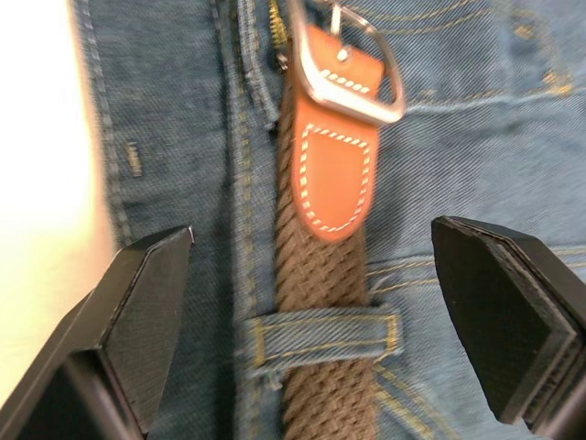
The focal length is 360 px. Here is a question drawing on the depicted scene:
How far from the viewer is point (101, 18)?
0.099 m

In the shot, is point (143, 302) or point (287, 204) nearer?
point (143, 302)

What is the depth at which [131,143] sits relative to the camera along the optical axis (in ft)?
0.321

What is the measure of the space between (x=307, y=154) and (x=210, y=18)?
52 millimetres

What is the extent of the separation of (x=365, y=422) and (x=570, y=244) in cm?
12.3

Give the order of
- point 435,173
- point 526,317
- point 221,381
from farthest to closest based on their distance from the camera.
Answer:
point 435,173, point 221,381, point 526,317

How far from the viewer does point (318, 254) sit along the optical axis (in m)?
0.105

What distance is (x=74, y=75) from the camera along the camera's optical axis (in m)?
0.097

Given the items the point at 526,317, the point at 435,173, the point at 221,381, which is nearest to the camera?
the point at 526,317

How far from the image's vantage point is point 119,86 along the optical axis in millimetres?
98

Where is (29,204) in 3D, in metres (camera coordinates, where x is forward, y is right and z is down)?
(0.091, -0.067, -0.003)

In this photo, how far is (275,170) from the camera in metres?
0.106

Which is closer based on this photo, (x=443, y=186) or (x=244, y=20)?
(x=244, y=20)

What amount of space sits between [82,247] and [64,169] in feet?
0.069

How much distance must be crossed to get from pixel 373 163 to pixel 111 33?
8.3 cm

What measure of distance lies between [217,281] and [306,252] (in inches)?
1.02

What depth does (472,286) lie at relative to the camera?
7.9 centimetres

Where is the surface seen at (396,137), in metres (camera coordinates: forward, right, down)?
(0.127, 0.036, -0.028)

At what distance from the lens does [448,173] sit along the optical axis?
13.3 cm

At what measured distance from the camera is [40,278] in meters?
0.090

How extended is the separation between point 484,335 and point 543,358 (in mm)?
12

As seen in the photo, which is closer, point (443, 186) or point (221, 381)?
point (221, 381)

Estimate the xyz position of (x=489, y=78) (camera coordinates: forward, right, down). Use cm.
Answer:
(14.4, 7.9, -5.6)
